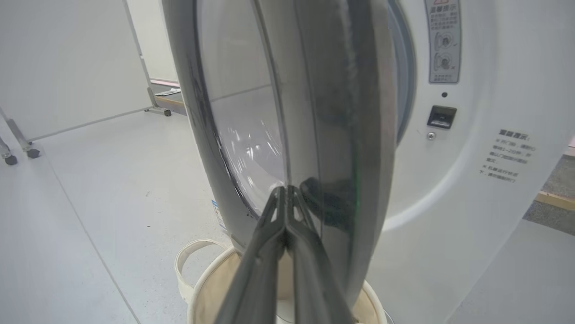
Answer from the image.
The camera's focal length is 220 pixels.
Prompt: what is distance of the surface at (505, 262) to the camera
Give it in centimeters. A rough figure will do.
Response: around 66 cm

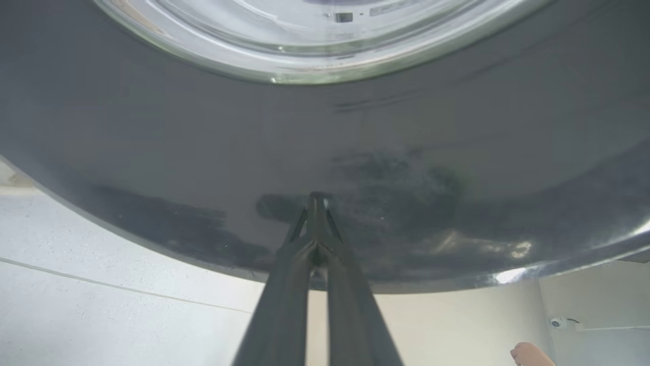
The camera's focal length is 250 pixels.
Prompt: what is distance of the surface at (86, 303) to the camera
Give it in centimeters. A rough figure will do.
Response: around 53 cm

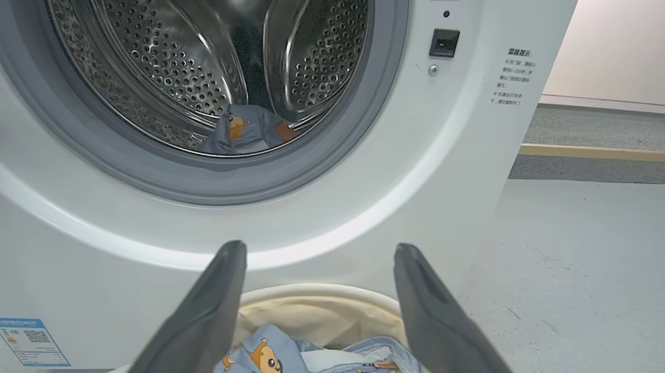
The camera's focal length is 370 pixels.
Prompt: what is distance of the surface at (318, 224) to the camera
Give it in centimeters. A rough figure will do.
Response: around 42 cm

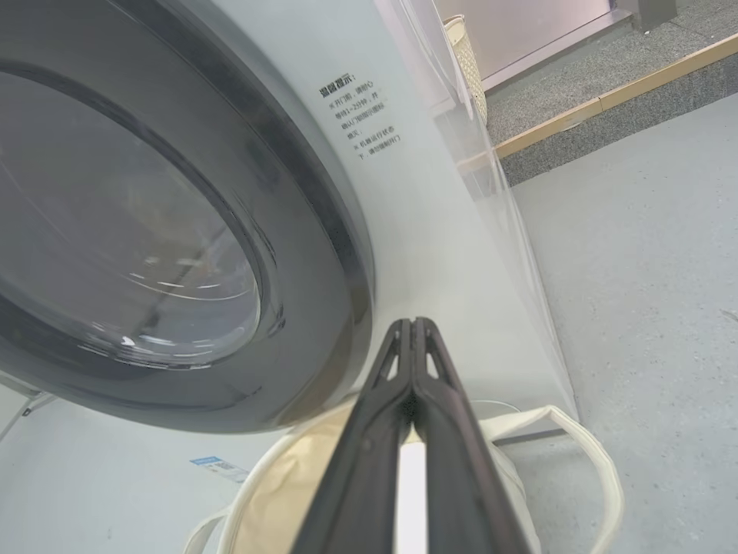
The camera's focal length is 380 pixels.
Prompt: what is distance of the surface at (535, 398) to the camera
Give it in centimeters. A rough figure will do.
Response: around 41 cm

